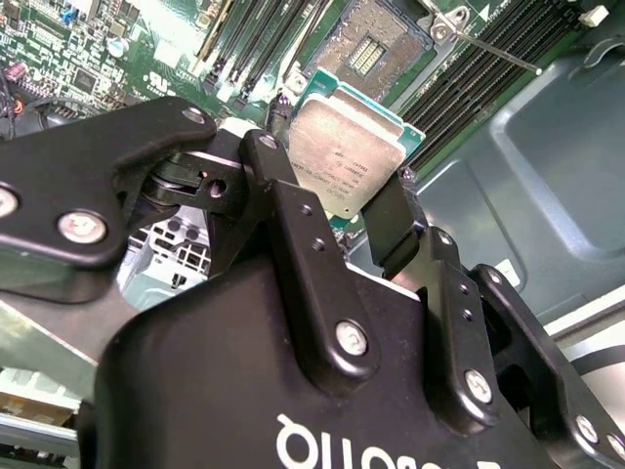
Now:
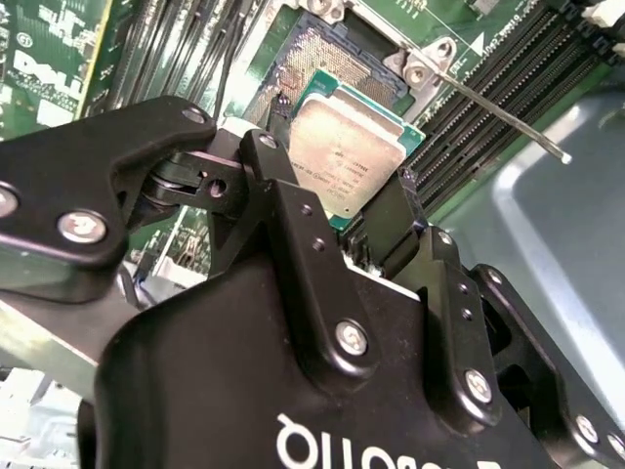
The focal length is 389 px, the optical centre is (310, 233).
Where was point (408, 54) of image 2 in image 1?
[435, 17]
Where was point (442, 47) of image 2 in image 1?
[459, 14]
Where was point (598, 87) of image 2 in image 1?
[568, 49]
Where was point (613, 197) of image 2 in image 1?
[575, 122]
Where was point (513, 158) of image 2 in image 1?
[506, 104]
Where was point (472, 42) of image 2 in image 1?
[480, 11]
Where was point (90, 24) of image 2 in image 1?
out of view
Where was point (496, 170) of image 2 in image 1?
[493, 114]
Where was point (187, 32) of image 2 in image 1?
out of view
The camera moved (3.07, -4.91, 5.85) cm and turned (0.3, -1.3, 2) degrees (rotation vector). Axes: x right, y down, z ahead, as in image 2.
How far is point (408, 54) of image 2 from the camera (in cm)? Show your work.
Same point in image 1: (435, 17)
Lens distortion: small
With the camera's turn undone = (435, 17) rotated by (-0.3, 1.3, -2) degrees = (437, 14)
Parallax in y = 14 - 54 = -40 px
Pixels from centre = 14 - 233 = -219 px
Depth = (focal length · move down - pixels from centre · move ahead) / parallax = (389 · (-4.91) - (-219) · 5.85) / (-40) = (-1909.99 - (-1281.15)) / (-40) = -628.84 / (-40) = 15.7 cm
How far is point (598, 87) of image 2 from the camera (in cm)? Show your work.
Same point in image 1: (568, 49)
Lens distortion: small
With the camera's turn undone = (568, 49) rotated by (-0.3, 1.3, -2) degrees = (574, 40)
Parallax in y = 40 - 87 = -47 px
Pixels from centre = 40 - 233 = -193 px
Depth = (focal length · move down - pixels from centre · move ahead) / parallax = (389 · (-4.91) - (-193) · 5.85) / (-47) = (-1909.99 - (-1129.05)) / (-47) = -780.94 / (-47) = 16.6 cm
